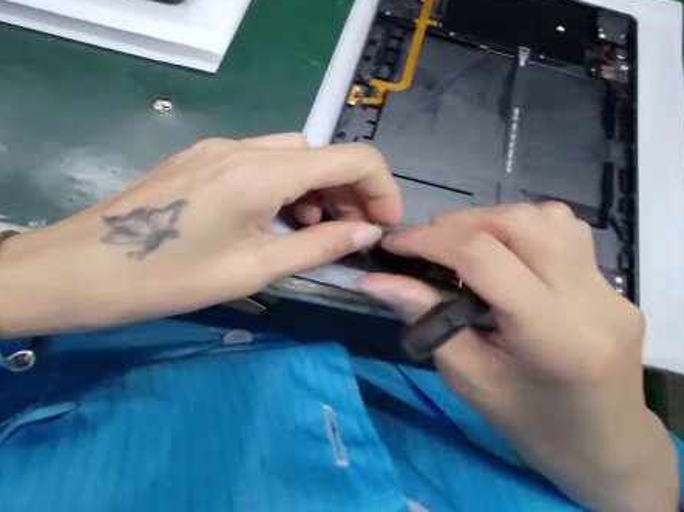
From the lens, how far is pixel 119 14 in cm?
18.3

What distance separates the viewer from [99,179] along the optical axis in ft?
0.641

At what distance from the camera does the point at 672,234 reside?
268 mm

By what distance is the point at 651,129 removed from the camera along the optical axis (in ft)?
0.905

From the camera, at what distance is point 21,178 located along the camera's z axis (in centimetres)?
18.5

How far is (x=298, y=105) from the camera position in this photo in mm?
224

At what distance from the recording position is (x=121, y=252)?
14.1 cm

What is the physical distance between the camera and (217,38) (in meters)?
0.196

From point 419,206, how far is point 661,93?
17.6 centimetres

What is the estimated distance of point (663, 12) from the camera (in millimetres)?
292

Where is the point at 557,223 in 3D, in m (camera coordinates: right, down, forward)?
(0.071, -0.017, 0.180)

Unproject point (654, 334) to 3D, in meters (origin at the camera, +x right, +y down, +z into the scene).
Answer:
(0.133, 0.039, 0.261)

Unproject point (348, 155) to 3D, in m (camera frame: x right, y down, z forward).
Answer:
(0.002, -0.042, 0.157)
